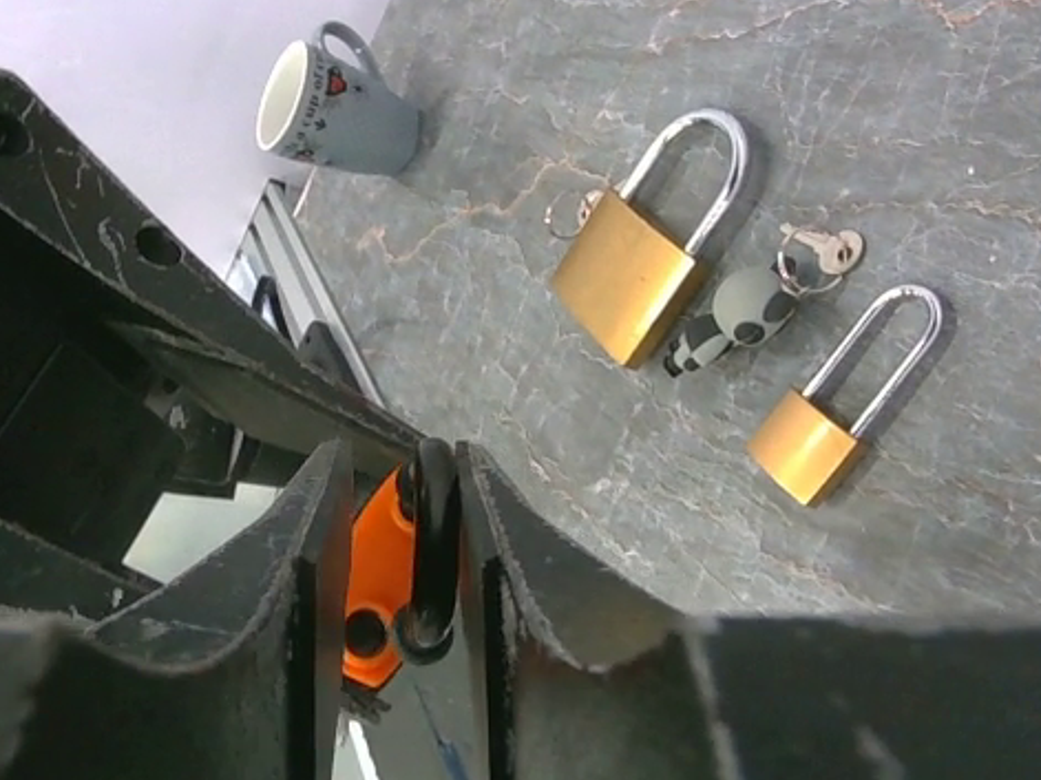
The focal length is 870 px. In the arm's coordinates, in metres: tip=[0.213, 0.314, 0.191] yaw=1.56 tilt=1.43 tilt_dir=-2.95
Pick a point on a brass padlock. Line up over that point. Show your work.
Brass padlock: at (801, 447)
Spot straight below the gripper: (931, 576)
Offset right in the image ≈ -0.022 m
Offset up in the image ≈ 0.043 m
Image right, in the arm's axes = (cos(yaw), sin(yaw)) = (cos(1.56), sin(1.56)) = (0.011, 1.000)
Image up, in the arm's axes = (-sin(yaw), cos(yaw)) = (-1.000, 0.011)
Move = offset right × image right + offset up × image up = -0.022 × (0.011, 1.000) + 0.043 × (-1.000, 0.011) = (-0.043, -0.022) m
New position = tip + move = (0.213, 0.314) + (-0.043, -0.022) = (0.170, 0.292) m
Length of the move = √((-0.043)² + (-0.022)²) = 0.048 m
Already lined up (within 0.02 m)? 0.048 ≥ 0.02, so no
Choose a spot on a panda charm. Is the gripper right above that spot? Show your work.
Panda charm: at (752, 308)
Spot straight below the gripper: (931, 576)
Offset right in the image ≈ -0.023 m
Offset up in the image ≈ 0.090 m
Image right, in the arm's axes = (cos(yaw), sin(yaw)) = (cos(1.56), sin(1.56)) = (0.011, 1.000)
Image up, in the arm's axes = (-sin(yaw), cos(yaw)) = (-1.000, 0.011)
Move = offset right × image right + offset up × image up = -0.023 × (0.011, 1.000) + 0.090 × (-1.000, 0.011) = (-0.090, -0.022) m
New position = tip + move = (0.213, 0.314) + (-0.090, -0.022) = (0.123, 0.292) m
Length of the move = √((-0.090)² + (-0.022)²) = 0.093 m
Lined up (within 0.02 m)? 0.093 ≥ 0.02, so no
